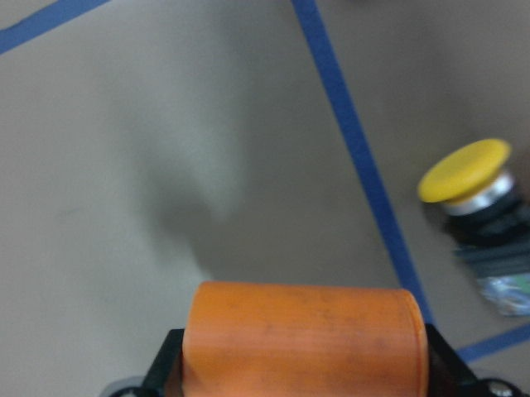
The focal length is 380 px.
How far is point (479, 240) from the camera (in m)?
0.17
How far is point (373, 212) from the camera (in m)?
0.19
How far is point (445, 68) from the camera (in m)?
0.18
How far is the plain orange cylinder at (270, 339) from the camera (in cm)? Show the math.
Real size ~ 8.2 cm
Edges: (183, 339), (426, 339)
Size in pixels = 426 - 183 = 243 px
Depth = focal length * real size / size in pixels = 380 * 8.2 / 243 = 12.8 cm
